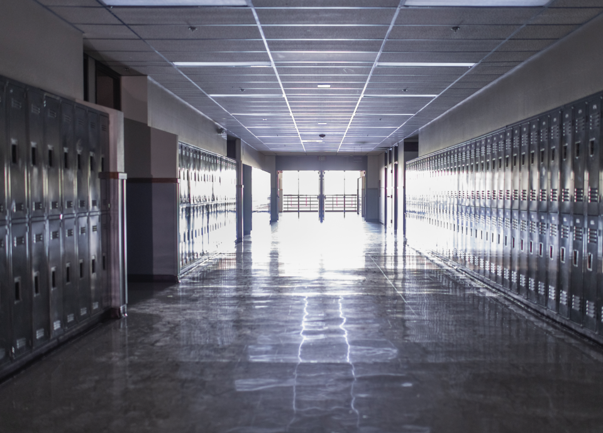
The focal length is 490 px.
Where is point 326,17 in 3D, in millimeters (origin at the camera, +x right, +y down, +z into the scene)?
(236, -1912, 4695)

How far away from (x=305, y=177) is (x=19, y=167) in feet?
81.3

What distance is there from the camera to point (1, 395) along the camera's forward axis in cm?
324

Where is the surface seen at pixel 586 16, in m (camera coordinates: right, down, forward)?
(2.66, -1.86, 4.54)

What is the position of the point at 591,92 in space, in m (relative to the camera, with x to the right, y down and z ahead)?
(2.73, -1.17, 4.58)

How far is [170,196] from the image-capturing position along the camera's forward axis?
7.40m

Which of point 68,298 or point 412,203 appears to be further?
point 412,203

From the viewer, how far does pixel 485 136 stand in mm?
7238

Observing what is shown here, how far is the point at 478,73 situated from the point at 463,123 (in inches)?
84.0

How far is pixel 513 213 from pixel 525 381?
10.6 feet

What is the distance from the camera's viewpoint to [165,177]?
7.40m

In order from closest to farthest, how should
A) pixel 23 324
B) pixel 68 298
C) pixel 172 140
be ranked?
pixel 23 324
pixel 68 298
pixel 172 140

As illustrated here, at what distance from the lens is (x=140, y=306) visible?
19.2 feet

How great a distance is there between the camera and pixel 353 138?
15203 millimetres

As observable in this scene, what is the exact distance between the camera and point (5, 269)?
3.55 metres

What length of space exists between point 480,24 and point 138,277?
19.1 feet

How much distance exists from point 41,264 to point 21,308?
1.38ft

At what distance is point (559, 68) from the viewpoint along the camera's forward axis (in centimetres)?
526

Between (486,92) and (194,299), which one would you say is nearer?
(194,299)

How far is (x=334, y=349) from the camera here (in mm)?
4172

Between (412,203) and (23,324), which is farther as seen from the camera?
(412,203)

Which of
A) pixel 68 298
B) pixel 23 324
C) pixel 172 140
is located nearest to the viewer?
pixel 23 324

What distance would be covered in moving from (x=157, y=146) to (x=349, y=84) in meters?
3.07
